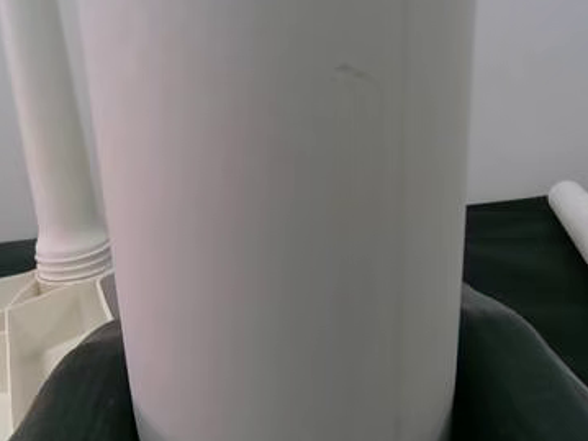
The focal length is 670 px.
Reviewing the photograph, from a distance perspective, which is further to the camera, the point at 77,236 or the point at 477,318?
the point at 77,236

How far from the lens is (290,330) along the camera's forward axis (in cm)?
5.7

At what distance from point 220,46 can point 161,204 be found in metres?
0.014

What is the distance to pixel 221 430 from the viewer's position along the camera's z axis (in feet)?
0.196

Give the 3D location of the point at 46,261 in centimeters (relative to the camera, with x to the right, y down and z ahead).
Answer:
(-15.1, 2.5, 39.0)

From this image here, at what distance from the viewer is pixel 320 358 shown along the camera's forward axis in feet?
0.190

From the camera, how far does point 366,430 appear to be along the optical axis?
6.0 centimetres

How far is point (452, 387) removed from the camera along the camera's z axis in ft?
0.220

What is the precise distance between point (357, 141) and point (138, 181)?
0.063ft

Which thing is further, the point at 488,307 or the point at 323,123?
the point at 488,307

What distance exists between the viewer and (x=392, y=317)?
0.195 ft

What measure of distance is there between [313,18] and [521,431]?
0.040 meters

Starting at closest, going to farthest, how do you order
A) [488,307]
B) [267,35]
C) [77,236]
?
[267,35] < [488,307] < [77,236]

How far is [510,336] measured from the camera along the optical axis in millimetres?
72

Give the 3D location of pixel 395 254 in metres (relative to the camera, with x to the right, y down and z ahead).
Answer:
(0.009, 0.003, 0.059)

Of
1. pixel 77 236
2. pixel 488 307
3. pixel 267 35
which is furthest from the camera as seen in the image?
pixel 77 236

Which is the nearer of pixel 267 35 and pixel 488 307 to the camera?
pixel 267 35

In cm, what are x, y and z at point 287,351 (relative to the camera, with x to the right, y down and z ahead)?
(-0.1, 1.1, 5.8)

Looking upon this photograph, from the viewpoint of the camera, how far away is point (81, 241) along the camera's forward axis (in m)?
0.396

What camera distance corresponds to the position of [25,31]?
37.2cm
